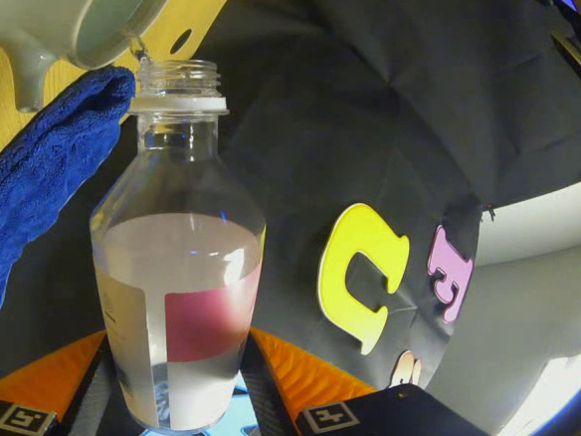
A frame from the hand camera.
Please compute the straight-line distance between the surface at (276,105) and the surface at (140,174).
(A) 33 centimeters
(B) 10 centimeters
(C) 18 centimeters
(D) 61 centimeters
D

How far back from the lens is the surface at (404,375)?
(A) 76 centimeters
(B) 19 centimeters
(C) 37 centimeters
A

How far is the surface at (363,11) from the surface at (178,238)?
(A) 80 centimeters
(B) 176 centimeters
A

Distance from the surface at (394,244) to the surface at (323,318)?
(A) 28 centimeters
(B) 61 centimeters
A

What depth would a depth sensor at the camera report for the surface at (394,244)?
(A) 314 centimeters
(B) 74 centimeters
(C) 36 centimeters
(D) 152 centimeters
B

Please determine whether the surface at (323,318) is closer to the camera than the surface at (140,174).
(A) No
(B) Yes
A

Is the surface at (363,11) or the surface at (178,238) the nearer one?
(A) the surface at (178,238)
(B) the surface at (363,11)
A

Give the depth of the surface at (276,105) relative to the camera.
(A) 64 centimeters
(B) 114 centimeters
A

